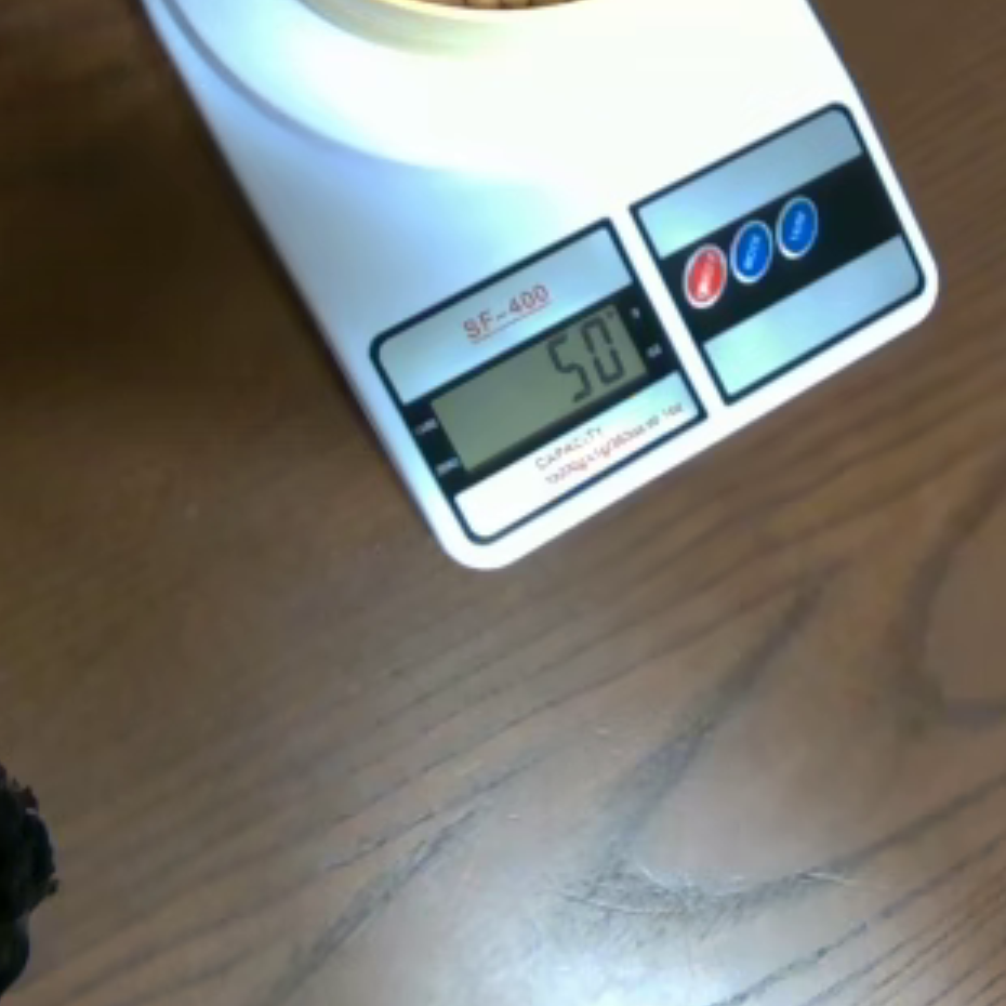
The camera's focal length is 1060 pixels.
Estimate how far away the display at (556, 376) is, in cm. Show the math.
True size ≈ 5.0 cm
Endpoints: (449, 436), (628, 337)
Apparent size = sqrt((628 - 449)^2 + (436 - 337)^2) = 205 px
Depth = focal length * true size / apparent size = 1060 * 5.0 / 205 = 25.9 cm
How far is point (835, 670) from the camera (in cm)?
28.1
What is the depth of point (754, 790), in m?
0.273
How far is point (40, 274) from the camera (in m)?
0.250
